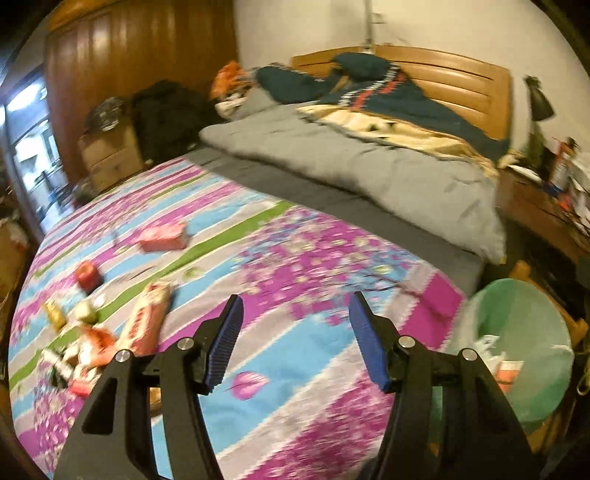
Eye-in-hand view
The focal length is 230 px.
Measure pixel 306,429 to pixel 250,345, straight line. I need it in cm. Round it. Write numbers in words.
Thirteen centimetres
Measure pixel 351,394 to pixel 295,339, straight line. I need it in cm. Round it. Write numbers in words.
Ten centimetres
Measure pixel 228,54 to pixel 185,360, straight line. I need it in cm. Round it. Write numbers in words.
Two hundred fifty-four centimetres
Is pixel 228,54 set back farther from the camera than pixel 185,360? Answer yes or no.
Yes
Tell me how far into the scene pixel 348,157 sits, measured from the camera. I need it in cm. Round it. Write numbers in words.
Fifty-seven centimetres
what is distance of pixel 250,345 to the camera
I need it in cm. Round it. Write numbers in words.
Twenty-seven centimetres
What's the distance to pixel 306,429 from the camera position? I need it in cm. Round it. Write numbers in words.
Eighteen centimetres
